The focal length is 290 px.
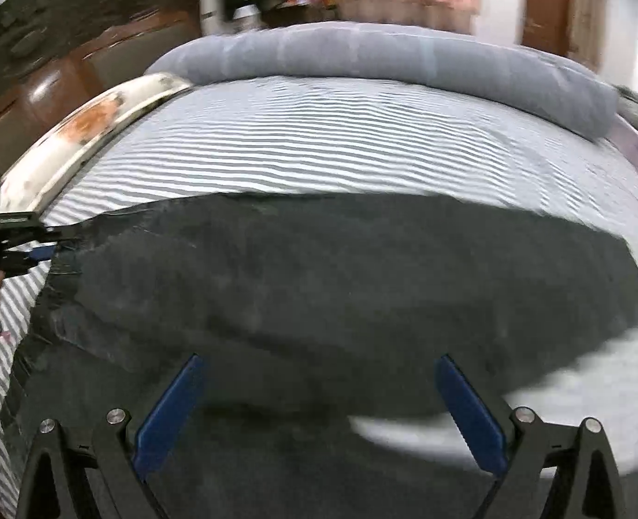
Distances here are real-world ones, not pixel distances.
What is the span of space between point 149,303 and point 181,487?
0.150 meters

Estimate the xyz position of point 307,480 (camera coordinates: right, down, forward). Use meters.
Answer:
(-0.007, 0.134, 0.136)

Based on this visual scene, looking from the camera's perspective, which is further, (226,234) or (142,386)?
(226,234)

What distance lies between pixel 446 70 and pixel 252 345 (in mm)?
743

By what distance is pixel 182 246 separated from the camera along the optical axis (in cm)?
25.6

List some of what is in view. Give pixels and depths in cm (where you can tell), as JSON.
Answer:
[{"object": "wooden headboard", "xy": [67, 51]}, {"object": "floral pillow", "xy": [86, 121]}, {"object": "long grey bolster", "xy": [392, 61], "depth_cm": 57.7}]

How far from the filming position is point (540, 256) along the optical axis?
0.231 metres

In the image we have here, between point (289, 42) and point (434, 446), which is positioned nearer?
point (434, 446)

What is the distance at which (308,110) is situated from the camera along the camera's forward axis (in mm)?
473

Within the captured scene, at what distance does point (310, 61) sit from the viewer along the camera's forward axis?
62.5 cm

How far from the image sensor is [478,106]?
0.516m

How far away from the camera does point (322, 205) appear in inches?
11.31

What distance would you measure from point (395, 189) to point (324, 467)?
27.9cm

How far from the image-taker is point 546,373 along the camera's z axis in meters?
0.159

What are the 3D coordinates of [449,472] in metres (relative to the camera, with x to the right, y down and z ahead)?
(0.084, 0.134, 0.129)

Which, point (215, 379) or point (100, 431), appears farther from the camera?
point (215, 379)

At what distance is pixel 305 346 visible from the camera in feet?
0.628
